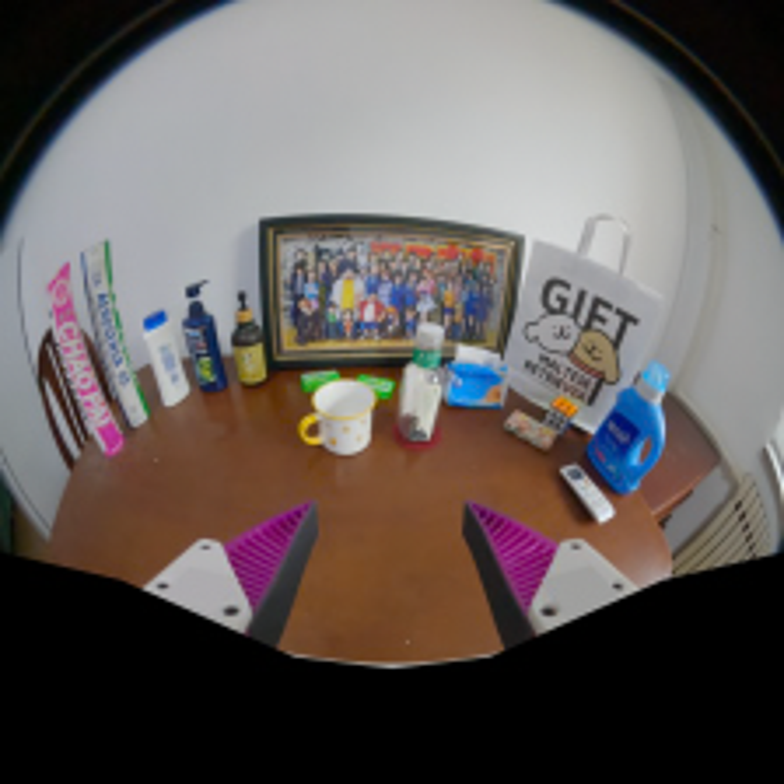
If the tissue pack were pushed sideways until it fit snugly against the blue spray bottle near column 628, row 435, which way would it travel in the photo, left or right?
right

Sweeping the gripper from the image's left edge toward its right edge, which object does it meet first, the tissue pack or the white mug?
the white mug

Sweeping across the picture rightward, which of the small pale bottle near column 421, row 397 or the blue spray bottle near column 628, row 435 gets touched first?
the small pale bottle

